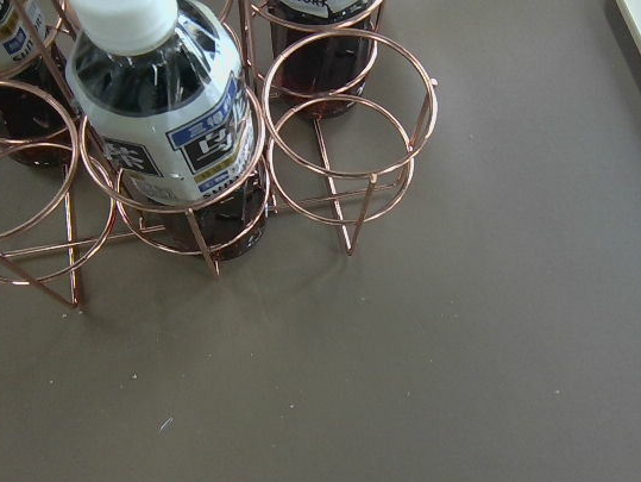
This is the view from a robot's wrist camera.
- how far away is the point at <613, 72> from the camera in this shot
- 436mm
- how far away is the point at <114, 157> from the camera in this shot
- 222mm
- how far away is the point at <330, 108> from the camera in this shot
- 393mm
- how far away is the point at <51, 302> from the camera in this shot
- 348mm
- how far away is the point at <523, 308> from the camera in this shot
- 363mm
- how far away is the point at <636, 457> from the camera in this shot
- 333mm
- distance camera the point at <351, 70>
- 351mm
